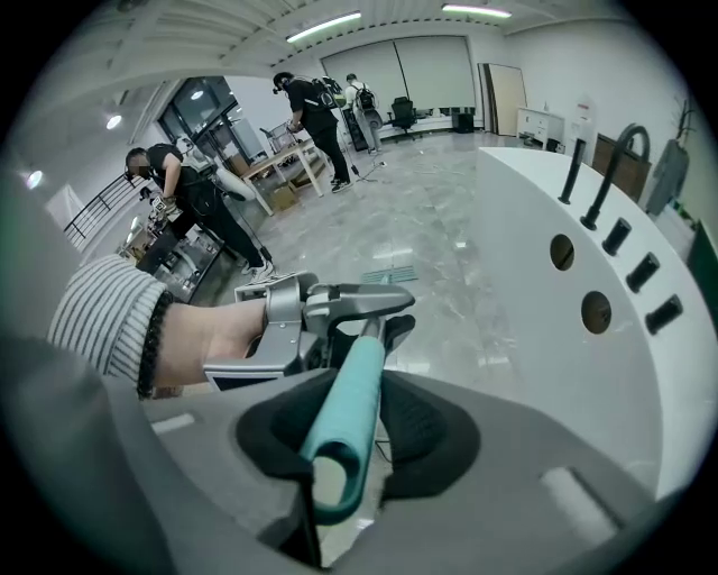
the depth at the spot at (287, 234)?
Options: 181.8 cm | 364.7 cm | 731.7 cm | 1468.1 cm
181.8 cm
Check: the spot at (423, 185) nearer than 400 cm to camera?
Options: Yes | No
Yes
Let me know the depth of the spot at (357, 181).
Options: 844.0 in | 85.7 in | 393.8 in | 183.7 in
85.7 in
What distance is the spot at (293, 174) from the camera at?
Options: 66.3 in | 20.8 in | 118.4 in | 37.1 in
118.4 in
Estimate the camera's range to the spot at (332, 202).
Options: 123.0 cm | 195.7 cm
195.7 cm
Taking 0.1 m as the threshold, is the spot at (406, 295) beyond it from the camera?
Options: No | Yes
Yes
